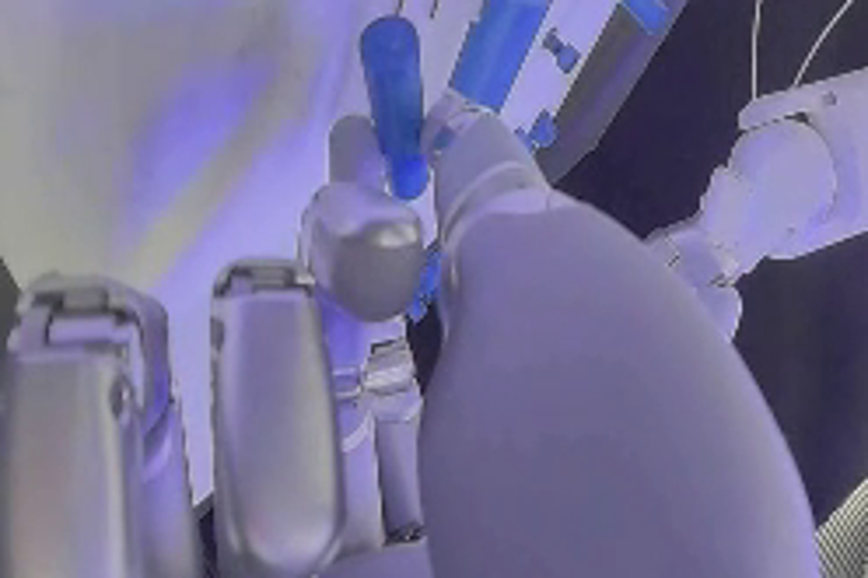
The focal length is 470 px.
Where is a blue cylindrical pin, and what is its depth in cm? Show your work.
Position in the image: (491, 57)
Endpoints: (472, 21), (529, 48)
Span in the image = sqrt((529 - 472)^2 + (48 - 21)^2) = 63 px
Actual span ≈ 2.1 cm
Distance from the camera = focal length * actual span / span in the image = 470 * 2.1 / 63 = 15.7 cm
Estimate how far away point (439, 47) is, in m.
0.176
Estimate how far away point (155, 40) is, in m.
0.085
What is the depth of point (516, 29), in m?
0.151
